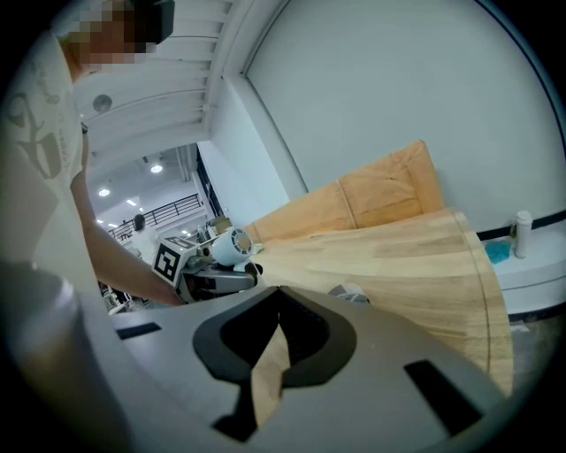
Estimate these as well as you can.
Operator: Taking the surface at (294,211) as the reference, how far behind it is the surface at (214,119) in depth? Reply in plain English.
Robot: 55.5 cm, approximately.
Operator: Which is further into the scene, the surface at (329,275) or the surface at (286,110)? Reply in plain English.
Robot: Looks like the surface at (286,110).
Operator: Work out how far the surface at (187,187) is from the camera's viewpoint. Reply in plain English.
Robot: Looks like 506.3 cm.
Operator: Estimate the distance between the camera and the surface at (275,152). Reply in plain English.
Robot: Close to 101.4 cm.
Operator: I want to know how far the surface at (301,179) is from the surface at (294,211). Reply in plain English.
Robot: They're about 32.7 cm apart.
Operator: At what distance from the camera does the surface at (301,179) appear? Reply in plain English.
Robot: I'd say 109.3 cm.
